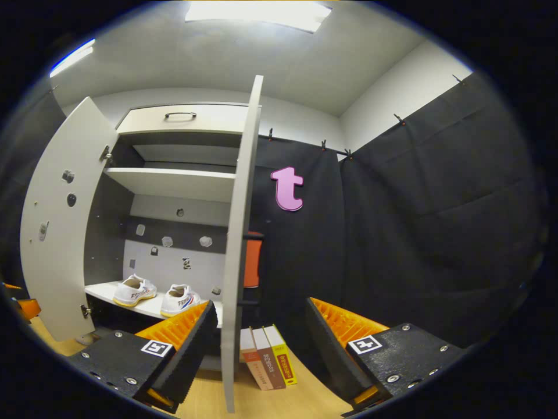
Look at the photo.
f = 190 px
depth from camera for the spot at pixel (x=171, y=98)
It's 1.42 metres away.

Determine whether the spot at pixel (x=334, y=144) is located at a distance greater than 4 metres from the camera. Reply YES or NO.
NO

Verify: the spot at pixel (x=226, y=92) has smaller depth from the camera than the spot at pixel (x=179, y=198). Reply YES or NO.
NO

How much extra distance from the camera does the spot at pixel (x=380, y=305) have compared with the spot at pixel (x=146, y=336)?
Around 0.60 metres, I think.

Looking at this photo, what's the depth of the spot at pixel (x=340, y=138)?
The spot at pixel (x=340, y=138) sits about 1.97 metres away.

